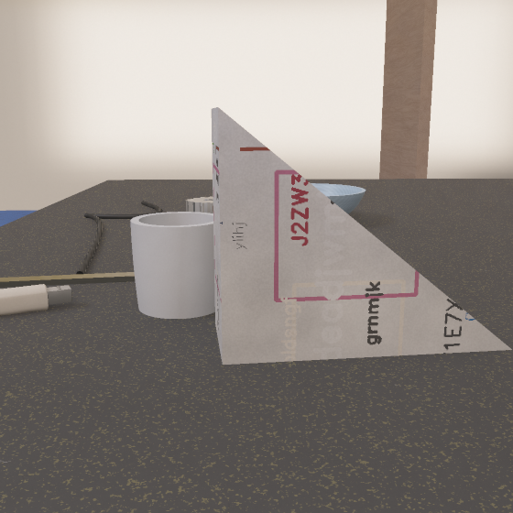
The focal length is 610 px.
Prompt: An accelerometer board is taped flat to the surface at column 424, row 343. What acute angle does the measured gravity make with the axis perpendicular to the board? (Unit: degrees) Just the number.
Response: 90

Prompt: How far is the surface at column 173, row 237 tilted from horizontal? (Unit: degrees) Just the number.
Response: 90

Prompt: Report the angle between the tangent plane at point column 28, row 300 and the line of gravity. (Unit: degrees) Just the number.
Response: 1

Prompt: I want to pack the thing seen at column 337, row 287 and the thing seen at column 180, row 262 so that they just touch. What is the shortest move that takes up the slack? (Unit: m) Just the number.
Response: 0.011

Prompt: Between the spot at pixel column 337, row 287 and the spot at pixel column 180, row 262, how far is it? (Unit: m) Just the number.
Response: 0.084

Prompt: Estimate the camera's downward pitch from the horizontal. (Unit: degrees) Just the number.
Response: 13

